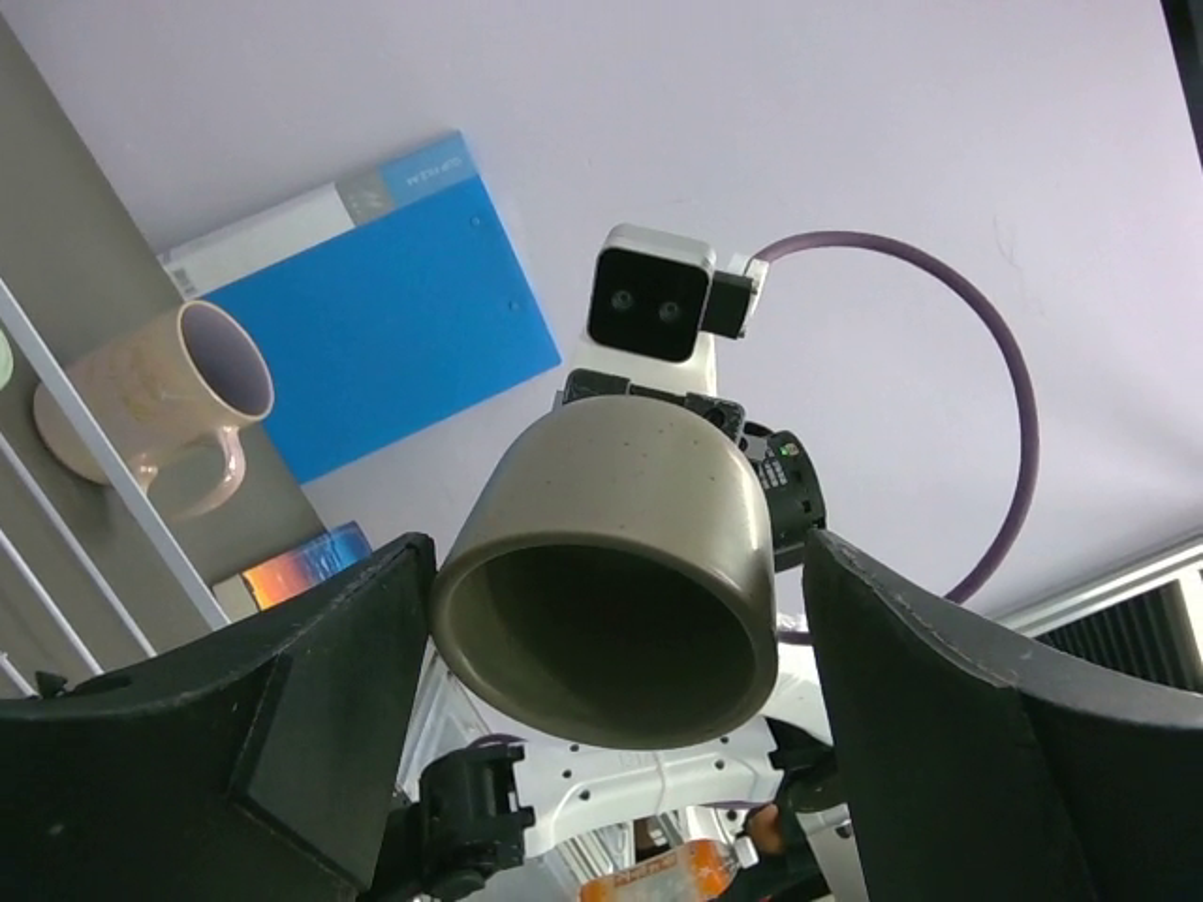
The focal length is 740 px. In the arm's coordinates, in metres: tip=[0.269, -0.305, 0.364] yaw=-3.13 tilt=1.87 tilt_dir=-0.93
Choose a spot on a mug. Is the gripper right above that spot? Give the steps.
Mug: at (181, 384)
Where the gripper would land: (506, 603)
Offset right in the image ≈ -0.134 m
Offset up in the image ≈ 0.295 m
Image right, in the arm's axes = (cos(yaw), sin(yaw)) = (cos(-3.13), sin(-3.13)) = (-1.000, -0.012)
Image up, in the arm's axes = (-sin(yaw), cos(yaw)) = (0.012, -1.000)
Move = offset right · image right + offset up · image up = -0.134 · (-1.000, -0.012) + 0.295 · (0.012, -1.000) = (0.138, -0.293) m
New position = tip + move = (0.269, -0.305) + (0.138, -0.293) = (0.407, -0.598) m
Distance to move = √(0.138² + (-0.293)²) = 0.324 m
Lined up (within 0.02 m)? 0.324 ≥ 0.02, so no
